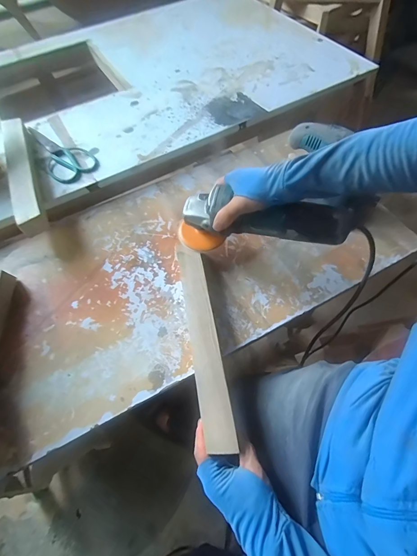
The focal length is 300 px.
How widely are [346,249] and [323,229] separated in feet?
0.580

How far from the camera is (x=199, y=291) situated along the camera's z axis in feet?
1.660

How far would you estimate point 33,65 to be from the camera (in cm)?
99.5

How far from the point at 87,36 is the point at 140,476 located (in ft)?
4.950

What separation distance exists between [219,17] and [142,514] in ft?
5.670

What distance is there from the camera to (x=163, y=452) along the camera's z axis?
1033 millimetres

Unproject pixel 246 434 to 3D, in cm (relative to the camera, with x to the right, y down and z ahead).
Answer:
(5.8, 23.8, 45.1)

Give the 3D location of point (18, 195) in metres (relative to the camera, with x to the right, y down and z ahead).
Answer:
(-0.374, -0.163, 0.583)

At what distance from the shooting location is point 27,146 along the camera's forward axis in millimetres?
676

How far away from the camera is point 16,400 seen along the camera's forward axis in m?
0.475

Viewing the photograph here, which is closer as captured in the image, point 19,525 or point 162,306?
point 162,306

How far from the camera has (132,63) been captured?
0.898 m

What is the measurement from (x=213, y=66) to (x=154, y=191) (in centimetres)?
50.0

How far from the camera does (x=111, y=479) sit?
3.338 ft

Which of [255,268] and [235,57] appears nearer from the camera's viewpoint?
[255,268]

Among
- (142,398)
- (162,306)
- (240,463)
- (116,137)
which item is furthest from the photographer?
(116,137)

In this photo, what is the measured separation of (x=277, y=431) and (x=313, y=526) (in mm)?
110

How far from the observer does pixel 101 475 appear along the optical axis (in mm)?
1015

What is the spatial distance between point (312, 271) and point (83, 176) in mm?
530

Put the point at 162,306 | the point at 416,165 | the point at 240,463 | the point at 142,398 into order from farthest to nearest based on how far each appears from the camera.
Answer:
the point at 162,306, the point at 142,398, the point at 240,463, the point at 416,165

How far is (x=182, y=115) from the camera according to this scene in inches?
30.23

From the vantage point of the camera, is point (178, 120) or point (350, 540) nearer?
point (350, 540)

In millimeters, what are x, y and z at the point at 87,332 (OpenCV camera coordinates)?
(-215, 96, 524)
